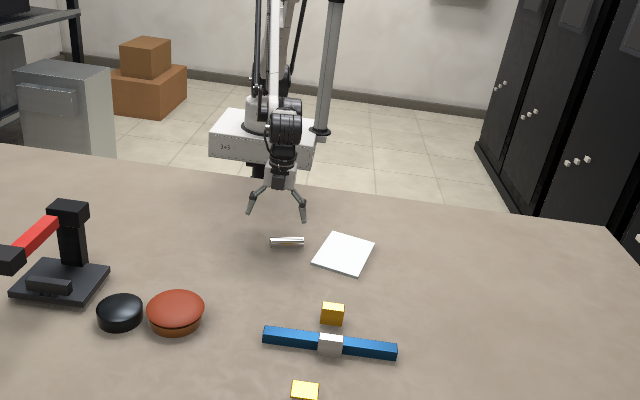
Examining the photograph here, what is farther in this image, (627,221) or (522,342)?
(627,221)

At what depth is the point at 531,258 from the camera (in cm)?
144.1

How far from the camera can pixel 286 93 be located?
1.74 metres

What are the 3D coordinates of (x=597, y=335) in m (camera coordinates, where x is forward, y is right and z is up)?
(1.167, 0.660, -0.322)

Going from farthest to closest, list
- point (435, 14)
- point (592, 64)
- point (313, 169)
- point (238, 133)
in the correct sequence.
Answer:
point (435, 14) → point (313, 169) → point (592, 64) → point (238, 133)

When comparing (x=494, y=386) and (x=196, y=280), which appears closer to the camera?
(x=494, y=386)

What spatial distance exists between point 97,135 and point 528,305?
2.58 meters

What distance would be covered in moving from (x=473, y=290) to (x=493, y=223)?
1.352 ft

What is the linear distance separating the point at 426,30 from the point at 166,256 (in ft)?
15.25

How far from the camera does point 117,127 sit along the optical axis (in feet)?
13.19

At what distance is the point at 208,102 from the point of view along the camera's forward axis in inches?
191.63

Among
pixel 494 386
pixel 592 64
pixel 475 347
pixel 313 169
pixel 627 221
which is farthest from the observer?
pixel 313 169

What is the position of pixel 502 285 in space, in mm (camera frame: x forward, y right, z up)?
(1302, 484, -227)

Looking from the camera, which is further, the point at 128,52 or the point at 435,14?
the point at 435,14

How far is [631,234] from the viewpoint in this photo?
2122 millimetres

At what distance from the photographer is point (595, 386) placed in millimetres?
1021

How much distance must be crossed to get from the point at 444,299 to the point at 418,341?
182 millimetres

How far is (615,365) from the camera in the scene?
42.66 inches

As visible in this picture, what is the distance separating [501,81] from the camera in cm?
408.2

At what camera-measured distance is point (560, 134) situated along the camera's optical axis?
9.672ft

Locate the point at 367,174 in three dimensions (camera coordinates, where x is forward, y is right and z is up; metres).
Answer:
(3.795, 0.367, 0.197)

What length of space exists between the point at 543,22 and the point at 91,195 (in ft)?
10.60

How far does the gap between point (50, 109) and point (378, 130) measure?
9.498 feet
